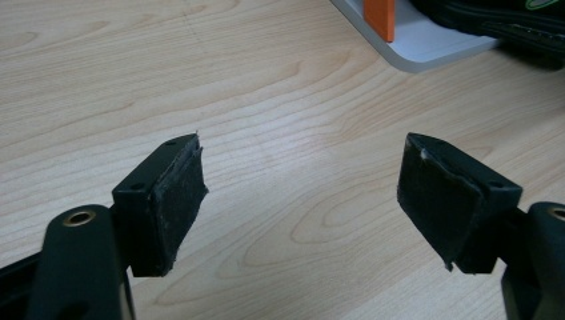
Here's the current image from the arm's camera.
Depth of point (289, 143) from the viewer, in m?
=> 0.200 metres
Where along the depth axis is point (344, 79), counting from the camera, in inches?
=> 9.5 inches
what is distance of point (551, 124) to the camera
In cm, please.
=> 24.6 centimetres
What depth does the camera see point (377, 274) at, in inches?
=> 6.4 inches
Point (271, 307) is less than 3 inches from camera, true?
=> no
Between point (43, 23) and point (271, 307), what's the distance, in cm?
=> 27.2 centimetres
